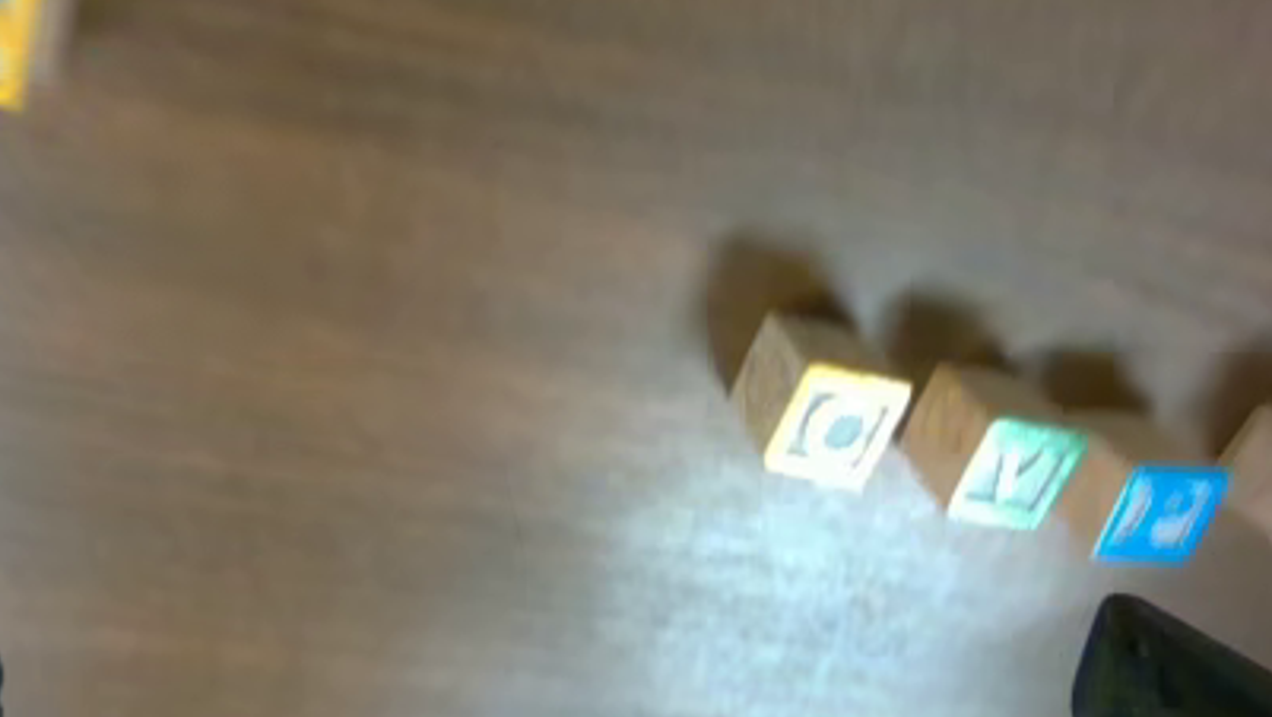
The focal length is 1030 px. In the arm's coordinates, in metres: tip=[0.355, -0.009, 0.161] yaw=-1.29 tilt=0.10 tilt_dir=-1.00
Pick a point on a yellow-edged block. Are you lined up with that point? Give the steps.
Yellow-edged block: at (816, 394)
Going straight down, the gripper lands at: (433, 161)
Offset right in the image ≈ 0.092 m
Offset up in the image ≈ -0.053 m
Image right, in the arm's axes = (cos(yaw), sin(yaw)) = (cos(-1.29), sin(-1.29)) = (0.277, -0.961)
Image up, in the arm's axes = (-sin(yaw), cos(yaw)) = (0.961, 0.277)
Move = offset right × image right + offset up × image up = 0.092 × (0.277, -0.961) + (-0.053) × (0.961, 0.277) = (-0.025, -0.103) m
New position = tip + move = (0.355, -0.009) + (-0.025, -0.103) = (0.330, -0.112) m
Distance to move = √((-0.025)² + (-0.103)²) = 0.106 m
Lined up (within 0.02 m)? 0.106 ≥ 0.02, so no
